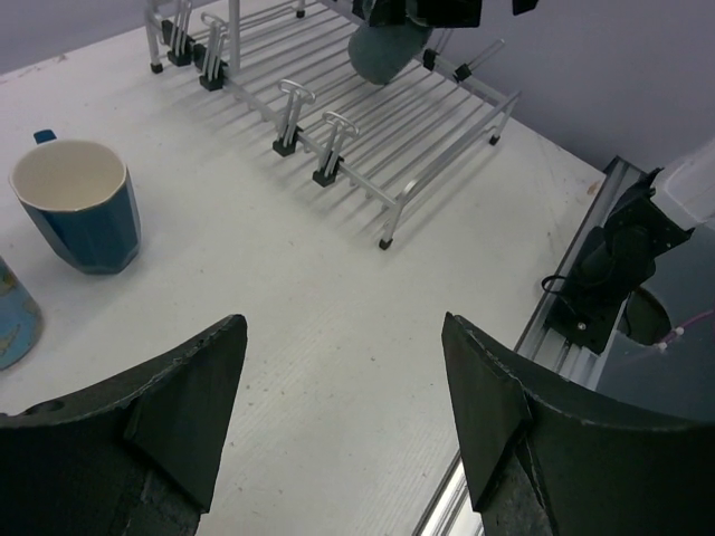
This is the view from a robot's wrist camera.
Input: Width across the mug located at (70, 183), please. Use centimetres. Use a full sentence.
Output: The physical width of the mug located at (70, 183) comes out to 8.5 cm.
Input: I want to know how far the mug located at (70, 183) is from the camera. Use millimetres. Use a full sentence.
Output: In this image, the depth of the mug located at (70, 183) is roughly 349 mm.
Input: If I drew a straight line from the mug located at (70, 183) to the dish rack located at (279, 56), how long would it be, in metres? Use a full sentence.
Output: The estimated distance from the dish rack located at (279, 56) to the mug located at (70, 183) is 0.445 m.
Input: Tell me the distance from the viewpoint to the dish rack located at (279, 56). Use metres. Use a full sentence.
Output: Looking through the camera, the dish rack located at (279, 56) is about 0.687 m away.
